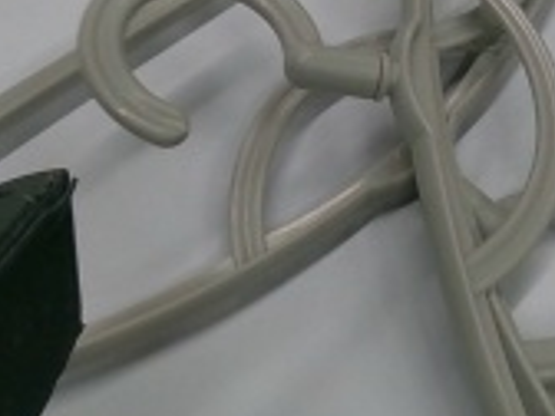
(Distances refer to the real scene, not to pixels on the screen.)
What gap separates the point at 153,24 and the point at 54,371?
6.84 inches

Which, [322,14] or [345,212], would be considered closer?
[345,212]

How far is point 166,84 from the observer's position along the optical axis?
0.232m

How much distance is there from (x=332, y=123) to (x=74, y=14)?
3.90 inches

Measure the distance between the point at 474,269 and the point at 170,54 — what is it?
121 millimetres

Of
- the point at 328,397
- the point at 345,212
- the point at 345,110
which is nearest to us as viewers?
the point at 328,397

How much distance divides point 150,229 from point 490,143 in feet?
0.355

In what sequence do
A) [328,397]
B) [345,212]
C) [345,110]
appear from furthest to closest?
[345,110] > [345,212] > [328,397]

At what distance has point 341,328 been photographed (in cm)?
19.2

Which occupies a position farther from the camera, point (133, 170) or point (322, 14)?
point (322, 14)

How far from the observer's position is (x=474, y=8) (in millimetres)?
252

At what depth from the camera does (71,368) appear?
183 millimetres

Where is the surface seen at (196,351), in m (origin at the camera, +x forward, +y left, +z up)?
(0.188, 0.021, -0.037)

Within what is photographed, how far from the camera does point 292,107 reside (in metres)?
0.226

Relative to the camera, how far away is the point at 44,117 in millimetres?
223

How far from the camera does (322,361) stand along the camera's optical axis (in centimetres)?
18.8

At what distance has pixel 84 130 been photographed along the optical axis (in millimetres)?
221

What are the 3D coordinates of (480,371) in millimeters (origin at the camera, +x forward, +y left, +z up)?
(177, -49, -40)

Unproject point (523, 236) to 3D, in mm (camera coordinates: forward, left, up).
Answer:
(195, -66, -7)

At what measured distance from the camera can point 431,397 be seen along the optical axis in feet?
0.604

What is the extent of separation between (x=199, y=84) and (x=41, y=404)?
0.159 metres

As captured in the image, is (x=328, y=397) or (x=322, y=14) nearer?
(x=328, y=397)

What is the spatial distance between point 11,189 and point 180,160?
4.97 inches
